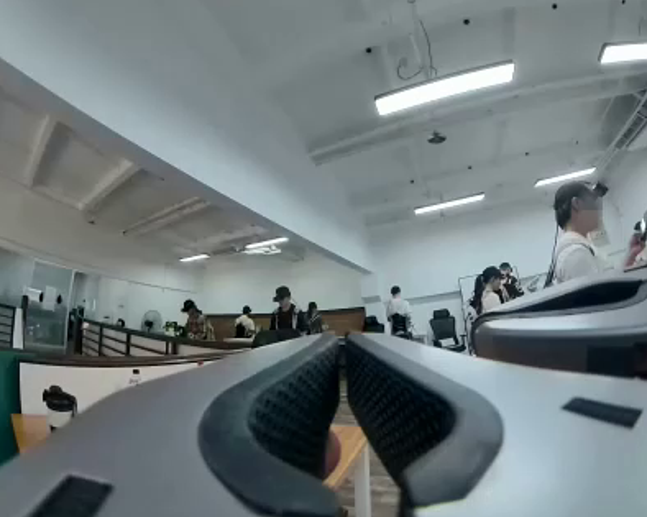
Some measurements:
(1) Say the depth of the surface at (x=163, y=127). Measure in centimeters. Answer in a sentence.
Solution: The surface at (x=163, y=127) has a depth from the camera of 130.2 cm.
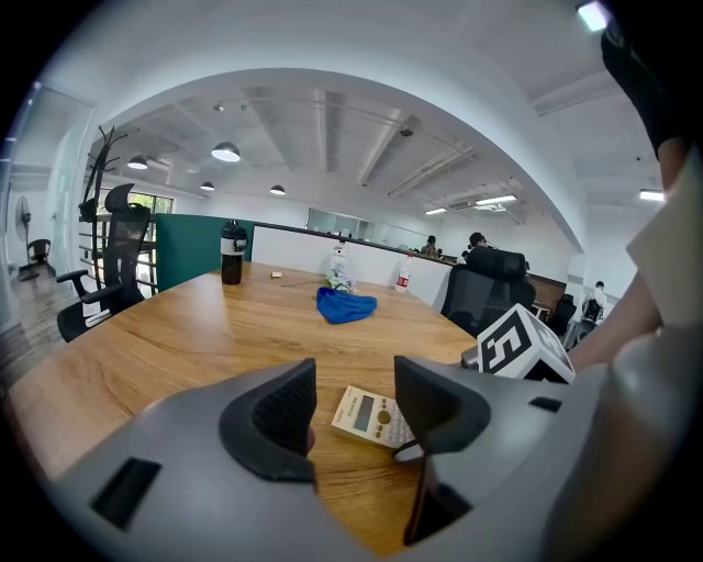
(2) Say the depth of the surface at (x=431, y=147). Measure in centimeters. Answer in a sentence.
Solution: The surface at (x=431, y=147) has a depth from the camera of 277.2 cm.
